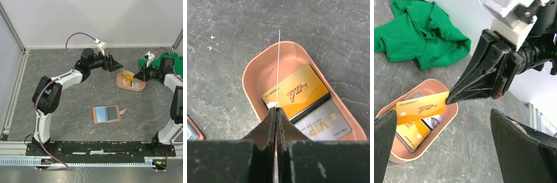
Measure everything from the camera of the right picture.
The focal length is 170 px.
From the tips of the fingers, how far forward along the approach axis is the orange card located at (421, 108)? around 2.5 inches
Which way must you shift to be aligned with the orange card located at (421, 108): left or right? left
